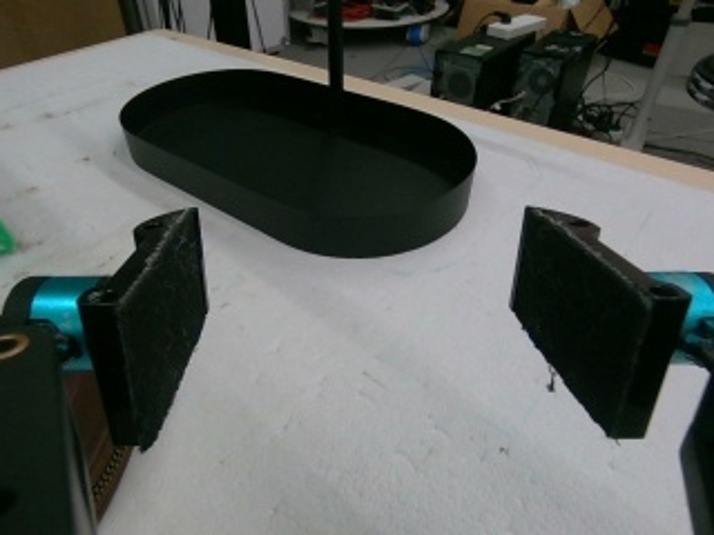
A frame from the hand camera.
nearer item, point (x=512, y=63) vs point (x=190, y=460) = Point (x=190, y=460).
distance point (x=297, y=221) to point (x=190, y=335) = 17.7 cm.
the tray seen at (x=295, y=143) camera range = 39.3 cm.
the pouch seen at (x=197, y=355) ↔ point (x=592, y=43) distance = Not in view.
